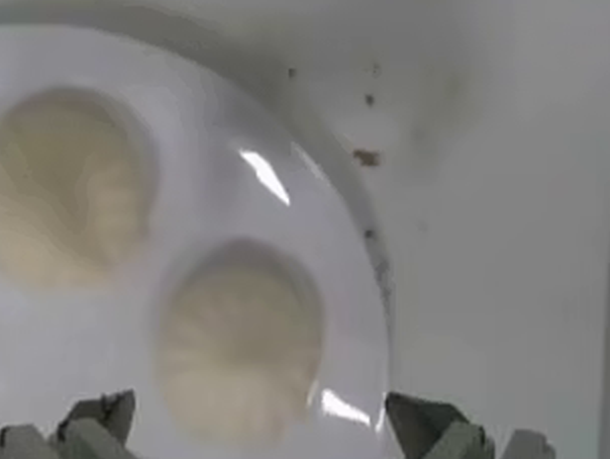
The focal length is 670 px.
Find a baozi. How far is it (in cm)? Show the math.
Location: (239, 340)
Edge pixels: (239, 257), (239, 443)
Size in the image = 443 - 257 = 186 px
True size: about 9.0 cm
Depth = focal length * true size / size in the image = 670 * 9.0 / 186 = 32.4 cm
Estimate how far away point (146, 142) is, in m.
0.309
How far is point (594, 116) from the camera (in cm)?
36.1
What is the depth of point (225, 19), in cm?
32.5
